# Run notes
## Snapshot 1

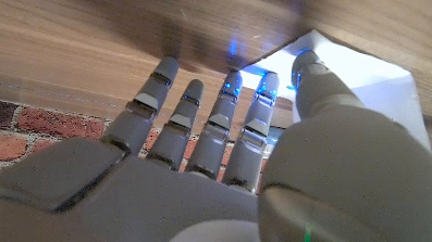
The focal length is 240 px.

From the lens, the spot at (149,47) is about 16.5 cm away.
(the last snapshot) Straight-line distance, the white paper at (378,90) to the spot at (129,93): 27.2 cm.
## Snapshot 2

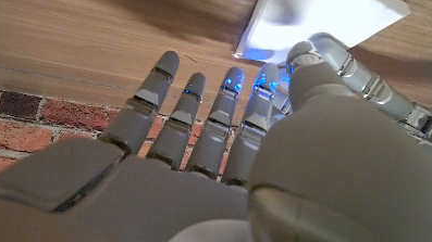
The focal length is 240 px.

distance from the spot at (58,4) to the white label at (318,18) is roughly 17.5 cm
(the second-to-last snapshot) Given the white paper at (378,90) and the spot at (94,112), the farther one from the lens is the spot at (94,112).
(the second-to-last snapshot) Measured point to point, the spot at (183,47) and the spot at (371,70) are 11.5 cm apart.
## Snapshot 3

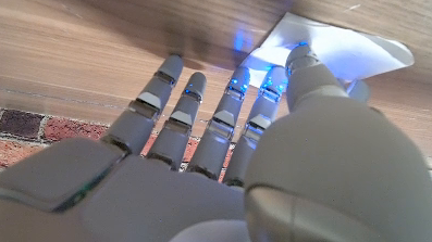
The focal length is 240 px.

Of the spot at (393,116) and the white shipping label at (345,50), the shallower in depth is the white shipping label at (345,50).
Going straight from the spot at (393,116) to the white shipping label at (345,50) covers 16.8 cm.
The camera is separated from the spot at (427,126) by 27.4 cm.
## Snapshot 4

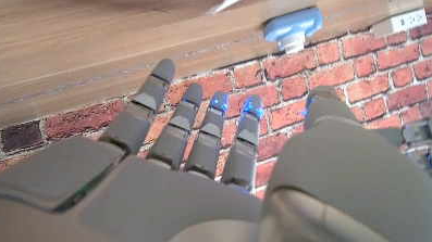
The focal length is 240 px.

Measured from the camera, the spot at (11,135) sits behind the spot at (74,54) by 32.1 cm.
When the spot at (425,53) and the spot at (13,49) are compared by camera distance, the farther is the spot at (425,53).
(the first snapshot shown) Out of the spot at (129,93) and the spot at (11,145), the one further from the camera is the spot at (11,145).
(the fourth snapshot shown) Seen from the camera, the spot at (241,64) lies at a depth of 70.5 cm.
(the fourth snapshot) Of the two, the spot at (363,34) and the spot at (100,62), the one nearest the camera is the spot at (100,62).
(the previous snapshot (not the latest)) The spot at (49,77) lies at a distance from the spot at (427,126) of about 43.3 cm.
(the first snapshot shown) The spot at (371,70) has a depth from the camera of 14.0 cm.
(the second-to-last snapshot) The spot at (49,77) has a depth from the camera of 27.2 cm.
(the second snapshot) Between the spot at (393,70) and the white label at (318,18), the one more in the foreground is the white label at (318,18).
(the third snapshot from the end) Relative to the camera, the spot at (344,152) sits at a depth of 5.1 cm.
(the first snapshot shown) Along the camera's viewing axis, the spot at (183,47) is 15.7 cm out.
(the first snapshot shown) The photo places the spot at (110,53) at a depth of 18.6 cm.
